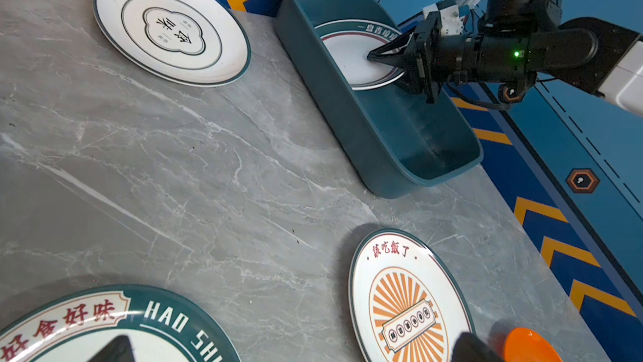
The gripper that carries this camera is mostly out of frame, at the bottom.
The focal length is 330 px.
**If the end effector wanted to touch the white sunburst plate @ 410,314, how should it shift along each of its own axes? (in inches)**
Right: 5.0 in, then down: 8.5 in, then forward: 7.6 in.

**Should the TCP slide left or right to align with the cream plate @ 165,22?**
Left.

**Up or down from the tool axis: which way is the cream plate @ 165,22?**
Up.

